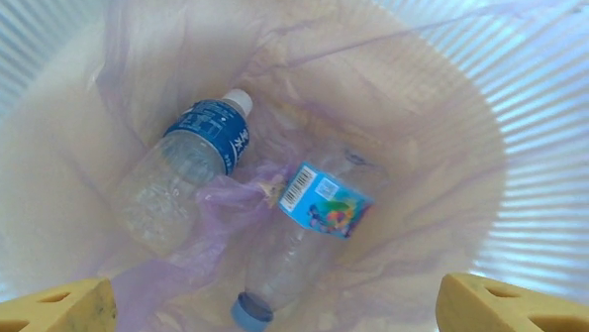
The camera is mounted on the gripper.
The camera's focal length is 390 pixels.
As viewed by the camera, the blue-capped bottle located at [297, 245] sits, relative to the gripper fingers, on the right.
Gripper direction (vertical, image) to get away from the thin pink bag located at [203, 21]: down.
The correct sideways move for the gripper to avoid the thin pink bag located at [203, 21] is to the right.
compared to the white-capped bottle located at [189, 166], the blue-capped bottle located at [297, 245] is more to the right in this shot.
